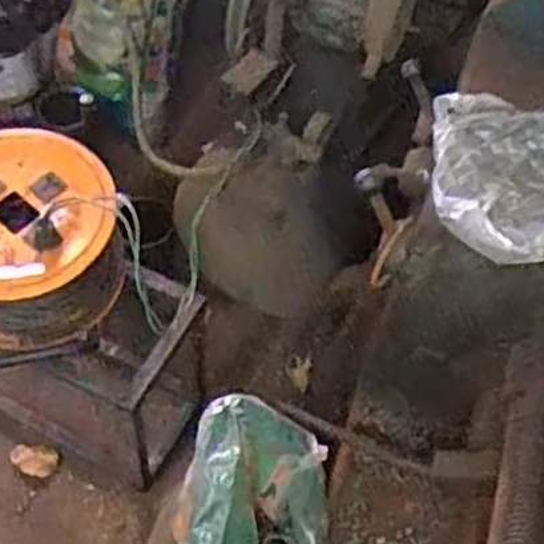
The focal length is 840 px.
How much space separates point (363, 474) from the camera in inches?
41.95

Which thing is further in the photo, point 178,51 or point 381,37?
point 178,51

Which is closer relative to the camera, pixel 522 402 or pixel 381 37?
pixel 522 402

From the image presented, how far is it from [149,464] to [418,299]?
71.5 centimetres

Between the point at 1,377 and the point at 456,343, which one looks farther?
the point at 1,377

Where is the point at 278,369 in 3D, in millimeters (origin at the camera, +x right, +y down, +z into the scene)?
(13, 185, 1591)

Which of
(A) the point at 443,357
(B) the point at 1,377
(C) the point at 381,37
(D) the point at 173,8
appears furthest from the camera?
(D) the point at 173,8

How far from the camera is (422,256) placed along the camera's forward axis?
0.946 metres

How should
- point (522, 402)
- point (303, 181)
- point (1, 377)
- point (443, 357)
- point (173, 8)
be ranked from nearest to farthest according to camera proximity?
point (522, 402), point (443, 357), point (303, 181), point (1, 377), point (173, 8)

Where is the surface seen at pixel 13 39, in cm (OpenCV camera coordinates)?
(-57.7, -51.9, 188.5)

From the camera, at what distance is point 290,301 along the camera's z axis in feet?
5.036

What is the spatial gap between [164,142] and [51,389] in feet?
1.730

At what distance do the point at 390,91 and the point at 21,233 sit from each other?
58.9 cm

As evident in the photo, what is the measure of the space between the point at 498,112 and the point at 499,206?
0.443ft

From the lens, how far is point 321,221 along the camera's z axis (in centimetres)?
143.7

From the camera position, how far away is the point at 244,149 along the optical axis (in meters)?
1.314

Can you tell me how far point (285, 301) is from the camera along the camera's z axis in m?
1.535

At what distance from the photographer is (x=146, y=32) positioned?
5.776 feet

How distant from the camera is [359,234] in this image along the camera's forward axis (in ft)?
4.746

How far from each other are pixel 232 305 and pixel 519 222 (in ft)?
2.550

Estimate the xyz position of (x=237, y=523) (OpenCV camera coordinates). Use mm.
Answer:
(-39, 284, 937)

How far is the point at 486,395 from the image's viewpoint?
0.921 m

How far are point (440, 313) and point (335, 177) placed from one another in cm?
45.7
